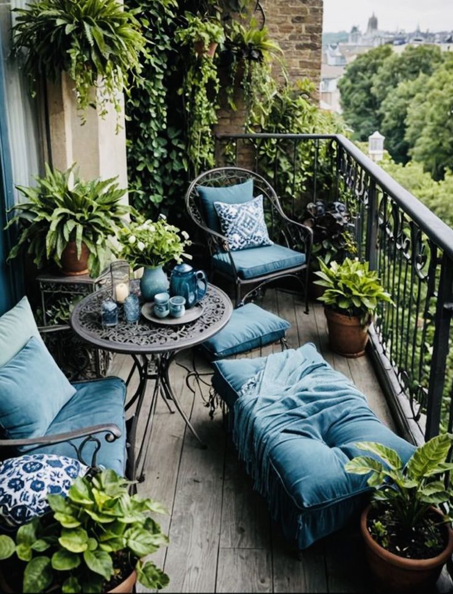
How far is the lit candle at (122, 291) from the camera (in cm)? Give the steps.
Edge pixels: (122, 282), (122, 303)
True size ≈ 9.4 cm
Apparent size = 303 - 282 = 21 px
Focal length ≈ 620 px
Distance = focal length × true size / apparent size = 620 × 9.4 / 21 = 277.5 cm
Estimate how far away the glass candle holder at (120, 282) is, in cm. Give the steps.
Edge pixels: (120, 260), (120, 303)
True size ≈ 19.8 cm
Apparent size = 303 - 260 = 43 px
Distance = focal length × true size / apparent size = 620 × 19.8 / 43 = 285.5 cm
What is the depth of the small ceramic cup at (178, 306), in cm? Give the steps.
Edge pixels: (177, 295), (177, 318)
True size ≈ 9.8 cm
Apparent size = 318 - 295 = 23 px
Distance = focal length × true size / apparent size = 620 × 9.8 / 23 = 264.2 cm
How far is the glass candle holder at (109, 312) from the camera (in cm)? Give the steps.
Edge pixels: (109, 299), (109, 326)
True size ≈ 11.7 cm
Apparent size = 326 - 299 = 27 px
Distance = focal length × true size / apparent size = 620 × 11.7 / 27 = 268.7 cm
